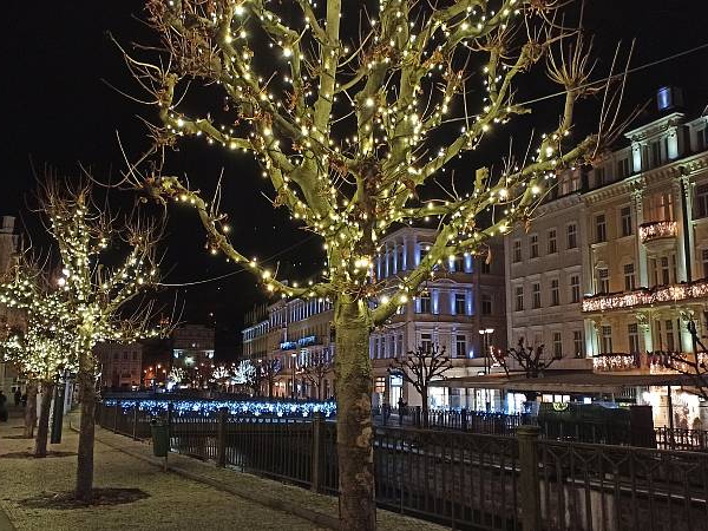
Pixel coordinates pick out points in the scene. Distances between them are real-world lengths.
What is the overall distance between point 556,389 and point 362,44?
80.4ft

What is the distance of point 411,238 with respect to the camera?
59.1m

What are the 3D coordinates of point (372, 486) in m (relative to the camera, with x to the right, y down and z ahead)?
(0.17, 2.09, 6.69)

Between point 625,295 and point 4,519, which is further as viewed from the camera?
point 625,295

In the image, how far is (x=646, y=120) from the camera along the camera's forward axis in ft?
123

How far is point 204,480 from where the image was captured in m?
14.4

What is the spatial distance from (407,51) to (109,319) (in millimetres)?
11136

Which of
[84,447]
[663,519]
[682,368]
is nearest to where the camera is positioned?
[84,447]

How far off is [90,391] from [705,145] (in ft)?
102

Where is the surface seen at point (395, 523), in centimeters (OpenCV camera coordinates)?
(58, 357, 978)

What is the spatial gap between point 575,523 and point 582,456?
1026 mm

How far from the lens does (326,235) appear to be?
23.4ft

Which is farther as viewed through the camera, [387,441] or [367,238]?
[387,441]

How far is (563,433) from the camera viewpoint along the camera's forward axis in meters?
21.0

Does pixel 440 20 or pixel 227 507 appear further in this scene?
pixel 227 507

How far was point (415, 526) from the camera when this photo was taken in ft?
31.4

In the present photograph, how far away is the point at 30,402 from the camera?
77.4 feet

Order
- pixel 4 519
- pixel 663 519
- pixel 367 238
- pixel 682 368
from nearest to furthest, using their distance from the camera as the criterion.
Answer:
pixel 367 238, pixel 4 519, pixel 663 519, pixel 682 368

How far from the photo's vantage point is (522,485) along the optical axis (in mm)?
8143

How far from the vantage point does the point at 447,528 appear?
964 cm

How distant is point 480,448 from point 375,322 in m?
2.73

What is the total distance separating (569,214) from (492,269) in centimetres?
1818

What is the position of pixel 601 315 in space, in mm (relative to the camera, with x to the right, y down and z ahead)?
(13442, 2730, 38905)
